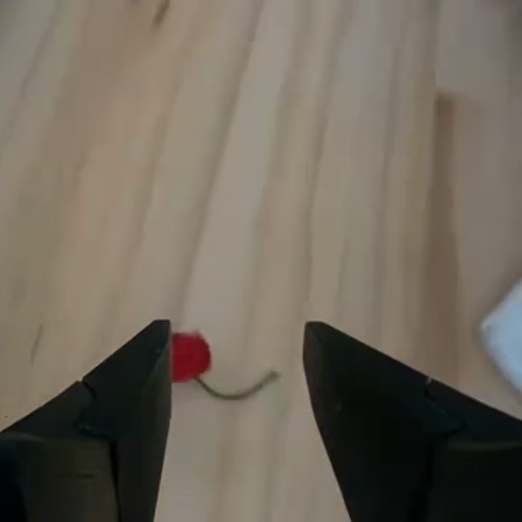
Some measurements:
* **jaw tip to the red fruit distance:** 7.9 cm.
